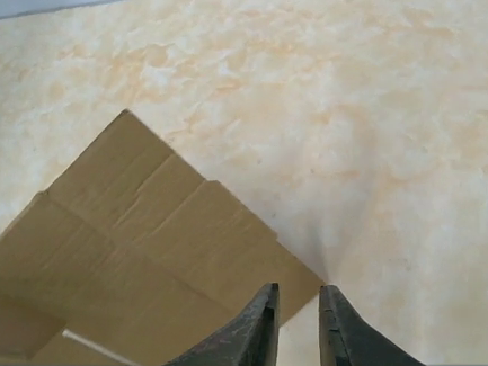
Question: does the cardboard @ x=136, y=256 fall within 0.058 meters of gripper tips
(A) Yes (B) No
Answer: B

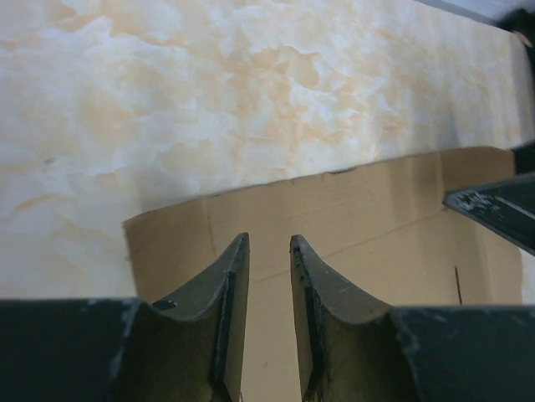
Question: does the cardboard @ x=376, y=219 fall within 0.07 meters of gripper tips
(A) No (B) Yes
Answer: A

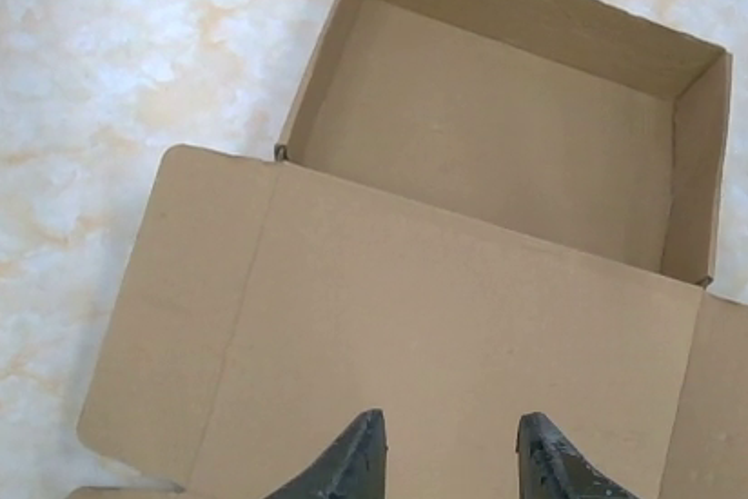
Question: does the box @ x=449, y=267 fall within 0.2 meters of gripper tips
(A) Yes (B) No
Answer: B

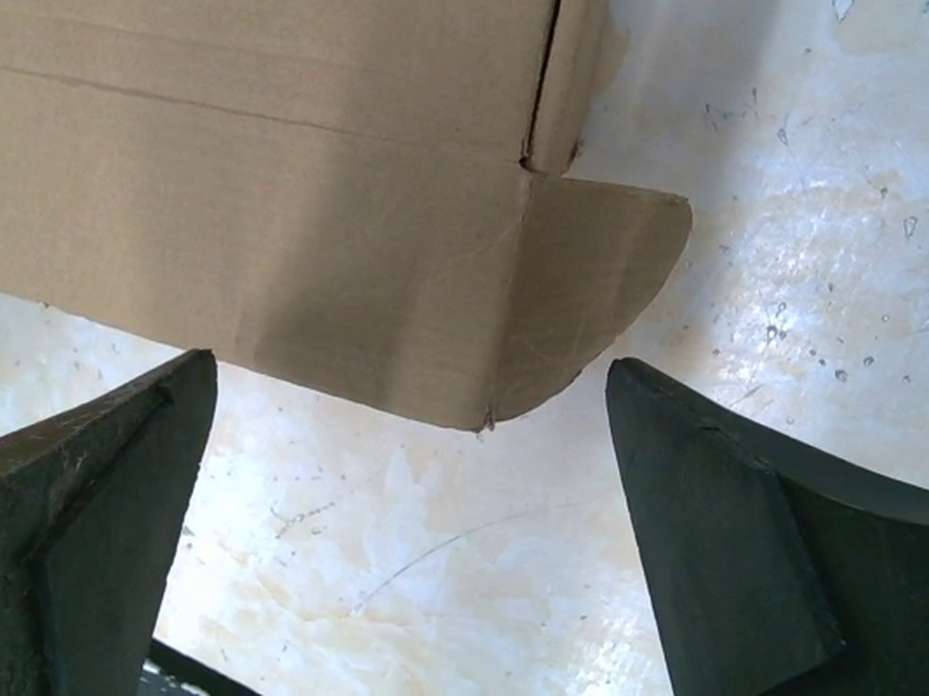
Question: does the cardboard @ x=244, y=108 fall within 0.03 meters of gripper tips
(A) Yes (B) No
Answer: B

